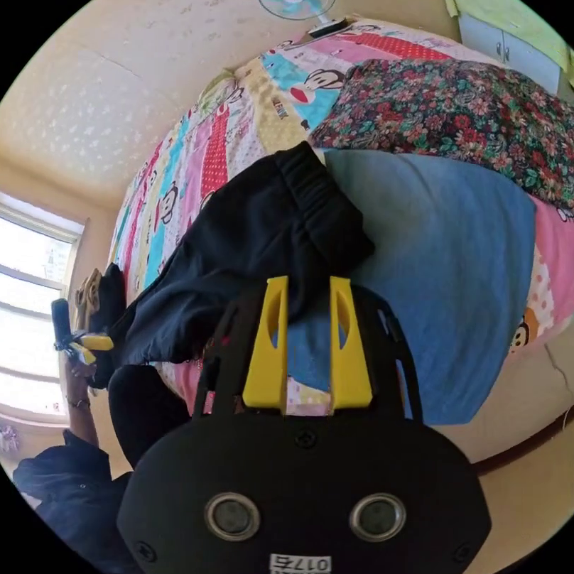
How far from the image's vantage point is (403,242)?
0.175m

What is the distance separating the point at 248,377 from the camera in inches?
2.66

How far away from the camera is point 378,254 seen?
0.618 ft

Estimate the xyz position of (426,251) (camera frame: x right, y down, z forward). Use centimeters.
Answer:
(13.3, -3.4, 16.0)

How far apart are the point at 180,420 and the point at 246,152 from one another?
600mm

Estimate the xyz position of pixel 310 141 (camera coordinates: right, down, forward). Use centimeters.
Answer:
(3.5, -23.8, 27.4)

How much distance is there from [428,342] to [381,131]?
27.4 cm

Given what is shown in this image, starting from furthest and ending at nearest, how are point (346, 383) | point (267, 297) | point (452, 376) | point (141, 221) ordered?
point (141, 221) → point (452, 376) → point (267, 297) → point (346, 383)

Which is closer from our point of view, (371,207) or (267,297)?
(267,297)

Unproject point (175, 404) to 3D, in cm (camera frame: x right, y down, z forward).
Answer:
(-24.8, 25.6, 35.9)

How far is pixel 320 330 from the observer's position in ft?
0.654

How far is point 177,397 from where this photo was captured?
0.370 metres

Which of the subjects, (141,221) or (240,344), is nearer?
(240,344)

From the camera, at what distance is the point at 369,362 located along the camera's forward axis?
0.069 m

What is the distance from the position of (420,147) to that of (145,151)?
1.789 metres

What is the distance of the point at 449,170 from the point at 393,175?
0.068m

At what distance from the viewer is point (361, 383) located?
0.062 metres

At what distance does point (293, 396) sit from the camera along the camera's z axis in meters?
0.230

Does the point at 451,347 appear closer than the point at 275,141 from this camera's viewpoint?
Yes

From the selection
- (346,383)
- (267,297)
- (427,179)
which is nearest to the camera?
(346,383)

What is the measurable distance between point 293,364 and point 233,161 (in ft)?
1.476

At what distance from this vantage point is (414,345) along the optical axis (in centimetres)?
15.3

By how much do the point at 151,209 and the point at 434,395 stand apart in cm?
98.7
